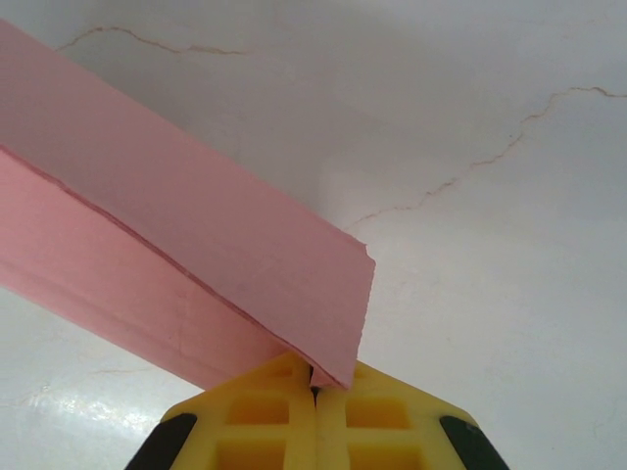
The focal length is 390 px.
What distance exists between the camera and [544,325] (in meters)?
0.206

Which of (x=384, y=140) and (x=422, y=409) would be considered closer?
(x=422, y=409)

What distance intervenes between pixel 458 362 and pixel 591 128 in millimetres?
144

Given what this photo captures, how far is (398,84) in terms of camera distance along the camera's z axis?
195 millimetres

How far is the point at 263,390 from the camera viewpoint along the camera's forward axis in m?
0.072

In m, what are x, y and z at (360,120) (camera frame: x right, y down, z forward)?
(0.024, -0.058, 0.194)

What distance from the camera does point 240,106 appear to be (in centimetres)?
19.0

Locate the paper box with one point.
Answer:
(177, 265)

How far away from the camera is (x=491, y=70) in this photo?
199 mm

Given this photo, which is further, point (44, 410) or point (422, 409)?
point (44, 410)

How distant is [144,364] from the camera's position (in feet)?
0.625

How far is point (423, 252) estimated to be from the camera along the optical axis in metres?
0.199

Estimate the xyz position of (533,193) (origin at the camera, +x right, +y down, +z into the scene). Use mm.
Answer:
(118, -22, 203)

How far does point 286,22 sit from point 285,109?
0.142 ft

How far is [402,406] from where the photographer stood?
6.8 centimetres

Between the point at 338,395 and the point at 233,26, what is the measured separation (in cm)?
18.2

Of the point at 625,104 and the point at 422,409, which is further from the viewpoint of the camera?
the point at 625,104

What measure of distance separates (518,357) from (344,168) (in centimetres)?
13.8
